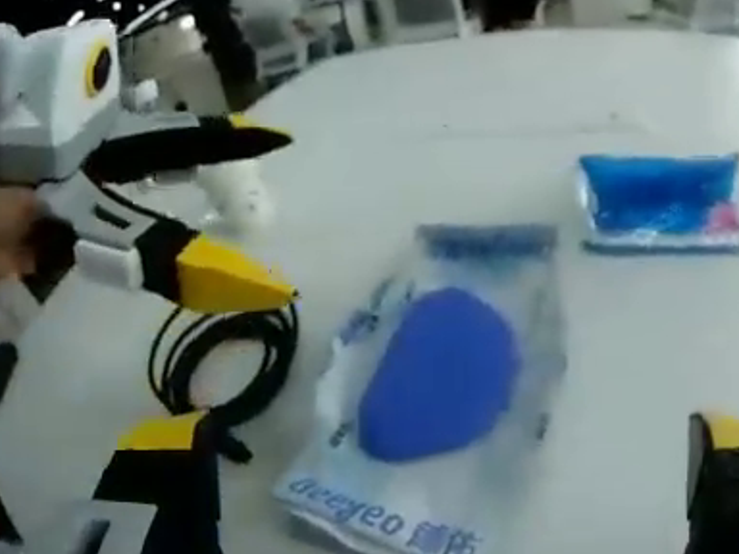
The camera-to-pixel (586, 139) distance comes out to 35.1 cm.
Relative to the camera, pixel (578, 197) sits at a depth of 28.9 cm.
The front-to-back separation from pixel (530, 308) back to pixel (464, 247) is 4.4 cm.
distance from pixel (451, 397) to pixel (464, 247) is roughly 10.5 cm
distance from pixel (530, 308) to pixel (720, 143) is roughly 30.6 cm
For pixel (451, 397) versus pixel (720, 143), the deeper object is pixel (720, 143).
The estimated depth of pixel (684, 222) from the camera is 22.1 cm.
